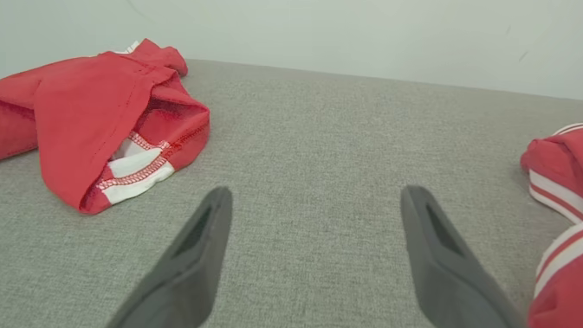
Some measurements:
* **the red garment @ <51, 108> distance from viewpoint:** 30.0 centimetres
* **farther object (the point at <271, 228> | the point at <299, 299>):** The point at <271, 228>
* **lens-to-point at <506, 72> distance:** 62.5 centimetres
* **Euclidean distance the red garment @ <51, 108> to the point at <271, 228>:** 18.1 centimetres
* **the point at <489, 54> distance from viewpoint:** 61.6 centimetres
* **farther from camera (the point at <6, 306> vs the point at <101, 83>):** The point at <101, 83>
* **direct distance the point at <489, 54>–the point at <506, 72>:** 4.1 centimetres
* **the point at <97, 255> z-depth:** 23.2 centimetres
